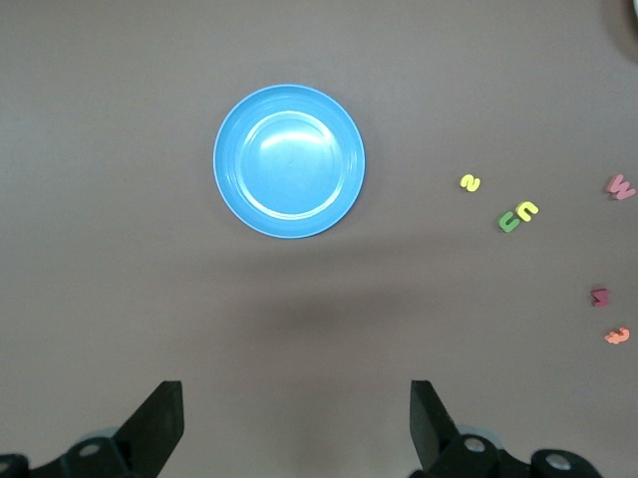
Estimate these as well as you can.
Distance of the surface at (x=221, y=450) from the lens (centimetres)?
around 61.3 centimetres

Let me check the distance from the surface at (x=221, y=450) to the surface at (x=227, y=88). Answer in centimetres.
around 54.8 centimetres

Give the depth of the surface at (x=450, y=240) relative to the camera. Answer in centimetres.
around 54.4 centimetres

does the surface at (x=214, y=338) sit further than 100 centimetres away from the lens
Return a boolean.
false

